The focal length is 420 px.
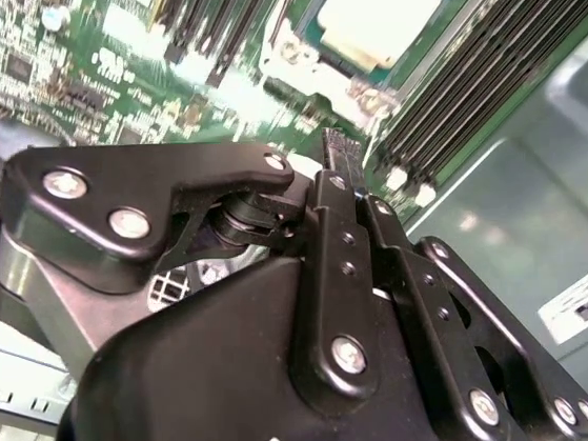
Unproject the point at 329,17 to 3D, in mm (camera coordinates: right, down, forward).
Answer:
(16, -90, 184)

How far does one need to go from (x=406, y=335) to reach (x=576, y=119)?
6.07 inches

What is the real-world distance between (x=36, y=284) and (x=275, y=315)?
42mm

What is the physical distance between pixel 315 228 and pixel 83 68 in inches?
6.74

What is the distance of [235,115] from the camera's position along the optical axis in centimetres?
22.1

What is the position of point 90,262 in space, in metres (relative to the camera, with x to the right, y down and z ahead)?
(-0.034, 0.007, 0.070)

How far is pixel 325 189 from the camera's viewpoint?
122 millimetres

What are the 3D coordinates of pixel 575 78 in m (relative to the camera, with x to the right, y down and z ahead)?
(0.136, -0.069, 0.197)

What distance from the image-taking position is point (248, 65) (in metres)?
0.206

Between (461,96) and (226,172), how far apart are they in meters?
0.156

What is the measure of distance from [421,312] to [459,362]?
0.043 ft

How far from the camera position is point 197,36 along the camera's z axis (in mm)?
191

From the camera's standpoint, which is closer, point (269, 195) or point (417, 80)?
point (269, 195)

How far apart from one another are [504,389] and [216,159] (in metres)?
0.090

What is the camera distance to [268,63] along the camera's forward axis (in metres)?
0.204

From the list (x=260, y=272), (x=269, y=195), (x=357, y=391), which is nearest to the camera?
(x=357, y=391)

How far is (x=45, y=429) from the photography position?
0.840ft

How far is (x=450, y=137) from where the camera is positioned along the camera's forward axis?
226 mm

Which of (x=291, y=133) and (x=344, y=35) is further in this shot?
(x=291, y=133)

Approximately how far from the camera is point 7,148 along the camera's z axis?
0.247m

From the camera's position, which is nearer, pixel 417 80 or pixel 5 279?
pixel 5 279

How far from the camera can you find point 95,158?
0.269 feet

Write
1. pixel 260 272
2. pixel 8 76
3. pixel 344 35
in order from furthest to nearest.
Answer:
1. pixel 8 76
2. pixel 344 35
3. pixel 260 272
